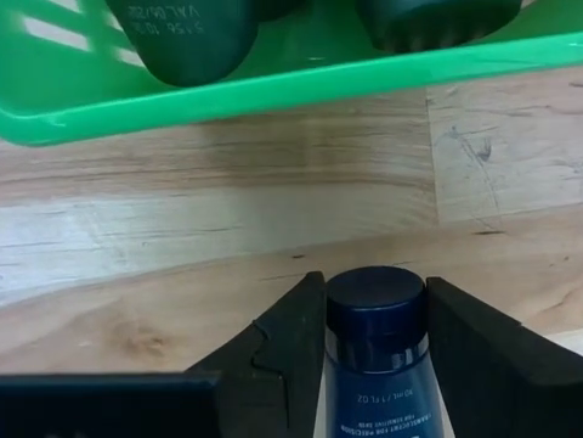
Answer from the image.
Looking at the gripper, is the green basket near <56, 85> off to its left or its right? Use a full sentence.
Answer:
To bring the tool in line with the green basket near <56, 85>, nudge it left.
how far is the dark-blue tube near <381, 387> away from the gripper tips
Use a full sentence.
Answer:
The straight-line distance between the gripper tips and the dark-blue tube near <381, 387> is 2.5 centimeters.
